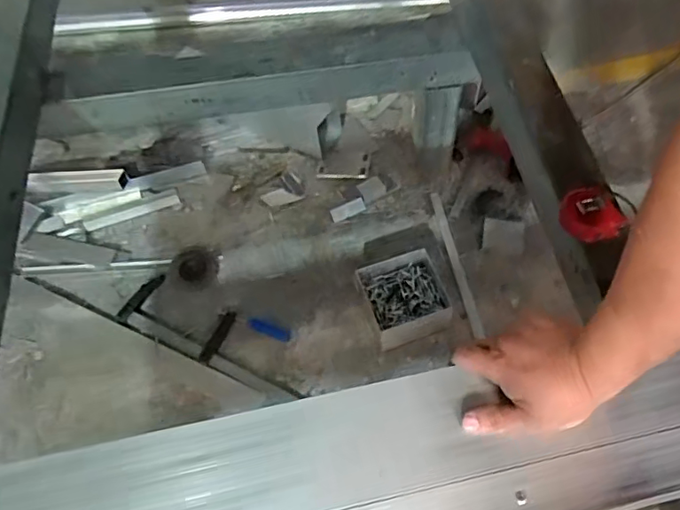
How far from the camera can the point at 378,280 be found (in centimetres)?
114.2

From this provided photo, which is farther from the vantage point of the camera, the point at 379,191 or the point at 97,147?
the point at 97,147

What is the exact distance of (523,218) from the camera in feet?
4.216

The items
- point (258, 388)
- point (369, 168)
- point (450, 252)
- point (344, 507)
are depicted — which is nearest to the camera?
point (344, 507)

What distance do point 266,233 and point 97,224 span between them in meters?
0.370

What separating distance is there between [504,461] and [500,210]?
94.3 centimetres

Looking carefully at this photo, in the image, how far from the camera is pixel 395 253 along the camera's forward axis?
1237mm

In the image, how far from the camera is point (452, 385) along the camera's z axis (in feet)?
1.595

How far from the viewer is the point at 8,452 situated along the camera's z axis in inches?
41.94

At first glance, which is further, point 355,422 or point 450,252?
point 450,252

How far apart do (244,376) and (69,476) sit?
61.3 centimetres

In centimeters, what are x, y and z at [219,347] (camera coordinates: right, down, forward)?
(-23.1, 18.4, 112.0)

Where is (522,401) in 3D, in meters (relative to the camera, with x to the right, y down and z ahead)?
(0.153, 0.122, 0.443)

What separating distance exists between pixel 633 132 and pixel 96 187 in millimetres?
1389

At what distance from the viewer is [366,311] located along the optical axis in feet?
3.663

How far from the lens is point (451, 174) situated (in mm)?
1382

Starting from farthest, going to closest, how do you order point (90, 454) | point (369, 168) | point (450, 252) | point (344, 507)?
point (369, 168) > point (450, 252) > point (90, 454) > point (344, 507)

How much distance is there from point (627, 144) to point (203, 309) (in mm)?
1218

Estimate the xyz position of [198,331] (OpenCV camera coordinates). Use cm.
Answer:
(-28.1, 15.8, 116.1)

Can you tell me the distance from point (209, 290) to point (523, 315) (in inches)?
25.87

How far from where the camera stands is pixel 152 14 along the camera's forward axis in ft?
5.547

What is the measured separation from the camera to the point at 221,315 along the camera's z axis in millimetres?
1179

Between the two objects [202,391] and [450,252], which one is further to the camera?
[450,252]
